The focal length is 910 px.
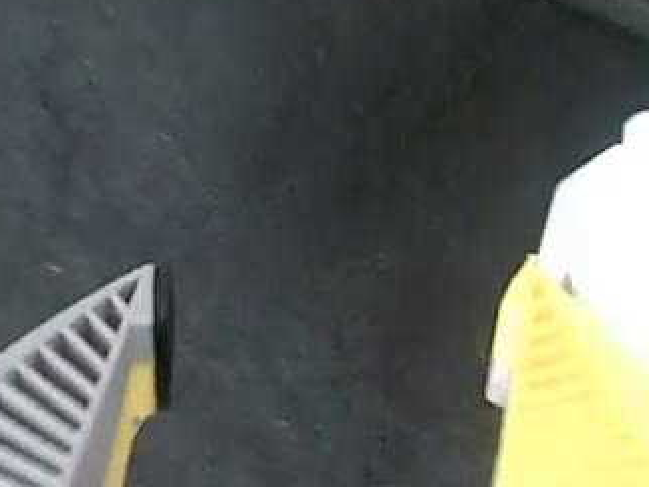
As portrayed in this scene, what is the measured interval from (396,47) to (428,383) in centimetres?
5.5

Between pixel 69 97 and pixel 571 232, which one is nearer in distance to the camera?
pixel 571 232

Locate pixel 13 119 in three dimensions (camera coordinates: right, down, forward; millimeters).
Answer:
(-57, -23, 163)

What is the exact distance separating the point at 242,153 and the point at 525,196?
47mm

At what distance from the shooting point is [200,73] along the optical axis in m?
0.158

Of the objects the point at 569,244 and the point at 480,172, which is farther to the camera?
the point at 480,172

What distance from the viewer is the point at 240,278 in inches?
6.24

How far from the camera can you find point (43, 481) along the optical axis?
8.8 cm

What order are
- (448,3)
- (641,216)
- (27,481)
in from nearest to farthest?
(27,481)
(641,216)
(448,3)

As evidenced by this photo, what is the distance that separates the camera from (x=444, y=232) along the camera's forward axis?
0.154 m

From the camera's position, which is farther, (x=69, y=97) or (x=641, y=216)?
(x=69, y=97)

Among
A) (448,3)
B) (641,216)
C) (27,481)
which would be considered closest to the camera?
(27,481)

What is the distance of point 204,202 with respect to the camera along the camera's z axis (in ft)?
0.521

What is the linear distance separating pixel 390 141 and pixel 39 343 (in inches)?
2.83

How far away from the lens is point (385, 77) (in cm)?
15.3

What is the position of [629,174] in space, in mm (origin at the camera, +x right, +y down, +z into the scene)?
(40, -10, 128)

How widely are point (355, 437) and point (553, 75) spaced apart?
2.64 inches

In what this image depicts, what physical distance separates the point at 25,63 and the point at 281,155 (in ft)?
0.168

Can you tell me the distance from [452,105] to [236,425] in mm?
65

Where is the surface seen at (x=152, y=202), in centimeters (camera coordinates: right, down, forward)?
(-3.0, -0.7, 16.0)

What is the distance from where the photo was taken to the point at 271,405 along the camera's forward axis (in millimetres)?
159

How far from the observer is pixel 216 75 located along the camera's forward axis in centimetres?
15.7

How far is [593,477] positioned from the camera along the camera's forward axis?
8.8 cm
